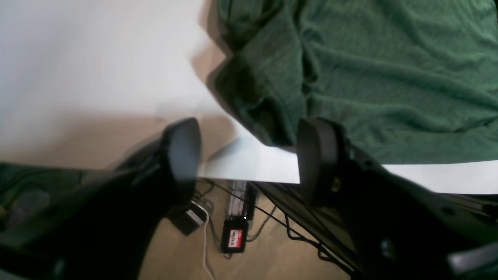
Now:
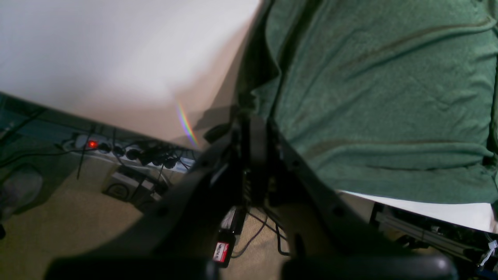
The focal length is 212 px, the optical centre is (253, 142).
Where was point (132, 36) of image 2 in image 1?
[39, 54]
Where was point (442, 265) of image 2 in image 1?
on the gripper
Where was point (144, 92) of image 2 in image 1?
[70, 120]
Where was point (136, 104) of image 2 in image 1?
[63, 135]
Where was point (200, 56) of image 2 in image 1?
[133, 62]
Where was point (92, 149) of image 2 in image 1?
hidden
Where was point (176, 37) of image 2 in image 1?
[97, 45]
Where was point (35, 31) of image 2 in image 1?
out of view
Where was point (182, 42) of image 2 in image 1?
[106, 50]
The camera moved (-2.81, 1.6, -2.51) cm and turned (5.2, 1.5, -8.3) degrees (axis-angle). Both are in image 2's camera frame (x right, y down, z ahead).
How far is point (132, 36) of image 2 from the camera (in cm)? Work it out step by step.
Same point in image 1: (39, 54)
Lens distortion: too large to triangulate
Estimated depth ~ 13.0 cm
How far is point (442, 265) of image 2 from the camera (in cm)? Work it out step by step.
Same point in image 1: it moves with the camera, so can't triangulate
Estimated depth ~ 4.1 cm
